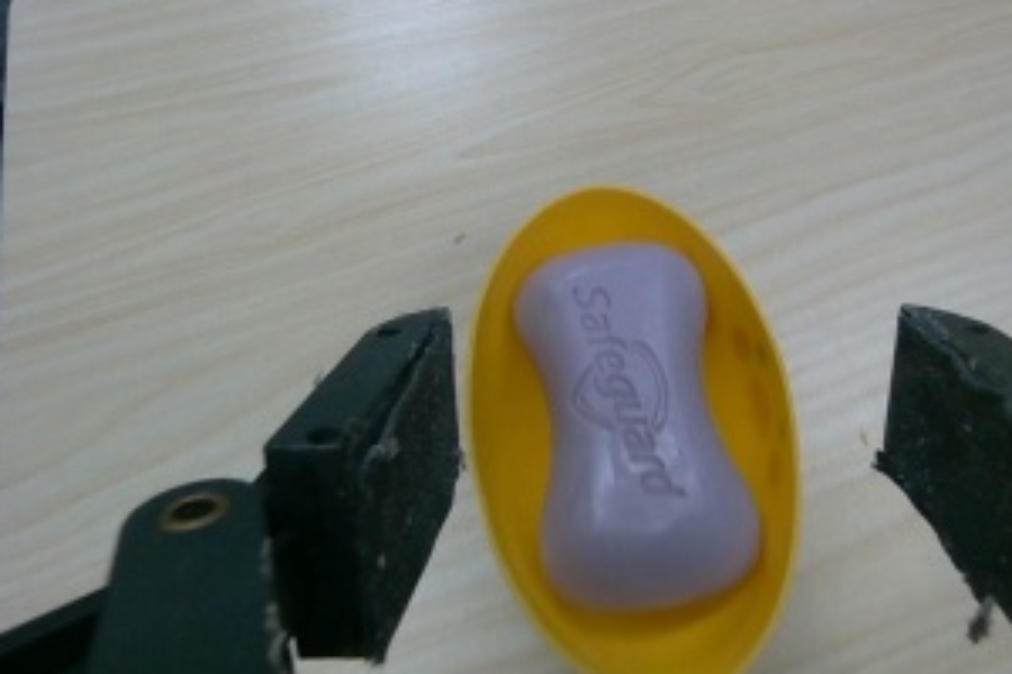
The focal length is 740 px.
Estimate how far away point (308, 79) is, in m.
0.294
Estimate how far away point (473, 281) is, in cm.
25.2
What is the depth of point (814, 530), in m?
0.214
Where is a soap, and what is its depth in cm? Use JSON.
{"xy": [649, 510], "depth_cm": 15.9}
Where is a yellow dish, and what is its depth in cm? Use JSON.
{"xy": [662, 655], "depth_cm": 15.8}
